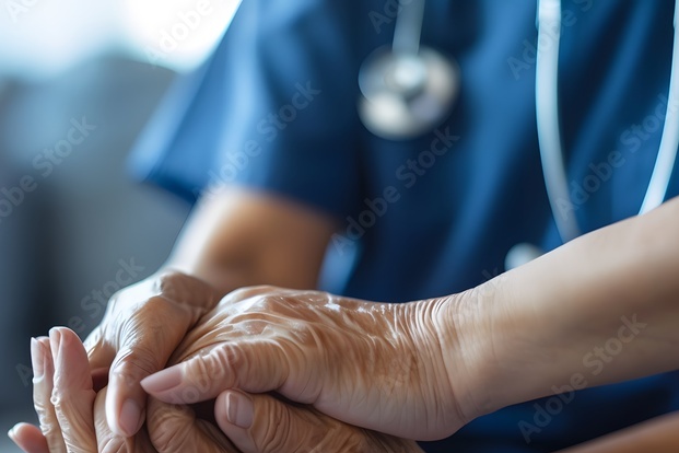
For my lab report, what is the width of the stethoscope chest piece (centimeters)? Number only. 4.5
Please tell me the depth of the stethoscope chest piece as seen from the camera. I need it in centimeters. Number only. 58.1
